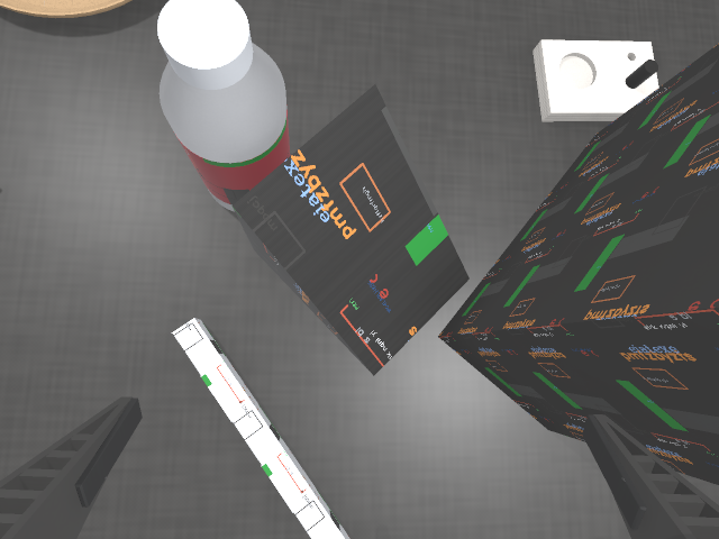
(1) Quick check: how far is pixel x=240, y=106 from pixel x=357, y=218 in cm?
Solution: 8
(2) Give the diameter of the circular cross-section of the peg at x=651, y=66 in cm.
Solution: 1
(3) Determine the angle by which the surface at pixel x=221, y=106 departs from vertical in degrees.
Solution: 26
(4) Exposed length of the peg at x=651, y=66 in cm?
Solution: 2
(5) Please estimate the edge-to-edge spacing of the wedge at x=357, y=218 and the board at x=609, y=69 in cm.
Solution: 11
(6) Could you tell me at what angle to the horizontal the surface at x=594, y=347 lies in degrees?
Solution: 90
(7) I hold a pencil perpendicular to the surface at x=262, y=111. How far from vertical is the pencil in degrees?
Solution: 64
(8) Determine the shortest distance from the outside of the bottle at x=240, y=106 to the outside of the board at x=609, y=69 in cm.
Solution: 17
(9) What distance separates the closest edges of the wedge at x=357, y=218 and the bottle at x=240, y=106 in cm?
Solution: 1
